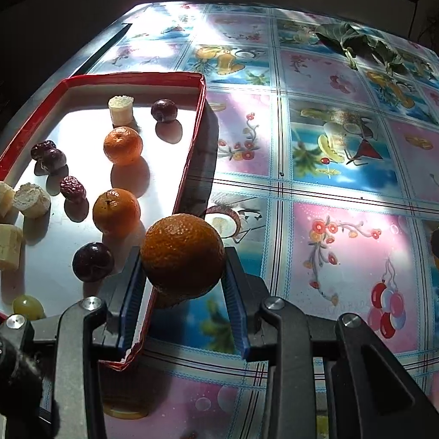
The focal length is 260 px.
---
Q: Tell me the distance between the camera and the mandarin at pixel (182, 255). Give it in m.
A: About 0.100m.
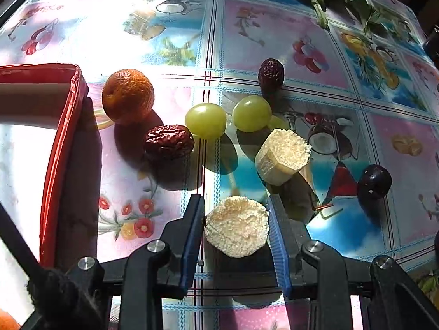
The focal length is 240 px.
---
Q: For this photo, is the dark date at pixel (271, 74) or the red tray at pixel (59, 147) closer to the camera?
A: The red tray.
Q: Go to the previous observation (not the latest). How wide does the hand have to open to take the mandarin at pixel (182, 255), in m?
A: About 0.035m.
